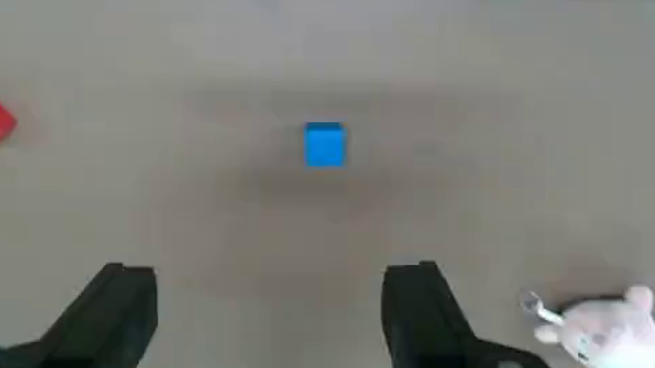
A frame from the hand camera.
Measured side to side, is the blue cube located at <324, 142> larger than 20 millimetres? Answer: yes
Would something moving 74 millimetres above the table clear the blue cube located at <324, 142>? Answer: yes
